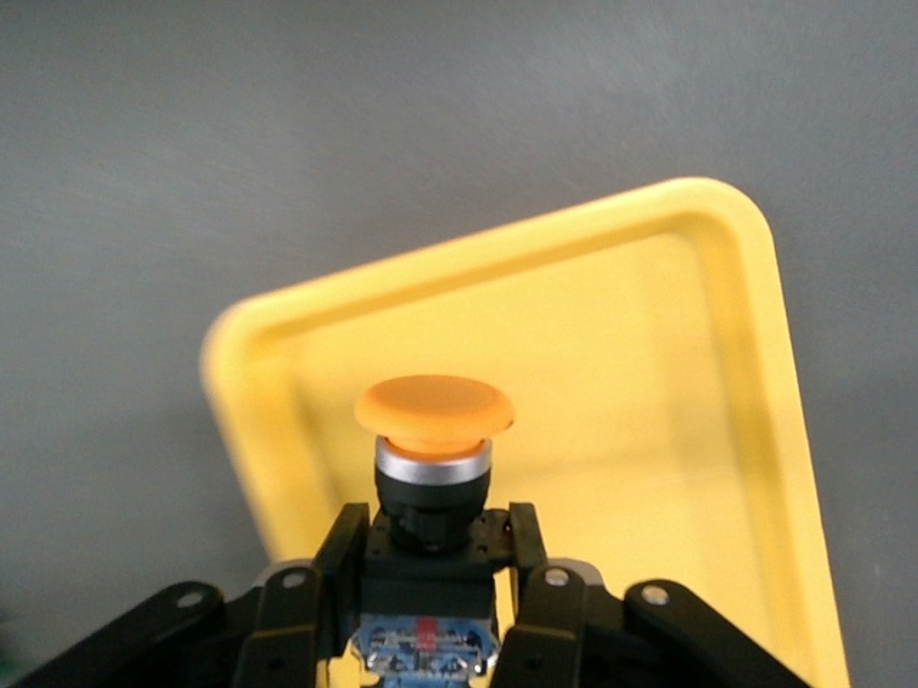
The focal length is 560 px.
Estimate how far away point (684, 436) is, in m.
0.288
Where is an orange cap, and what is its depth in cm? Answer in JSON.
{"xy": [433, 410], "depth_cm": 14.5}
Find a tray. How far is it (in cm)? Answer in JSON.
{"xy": [631, 373], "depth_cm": 28.3}
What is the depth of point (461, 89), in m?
0.262
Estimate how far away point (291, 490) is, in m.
0.284
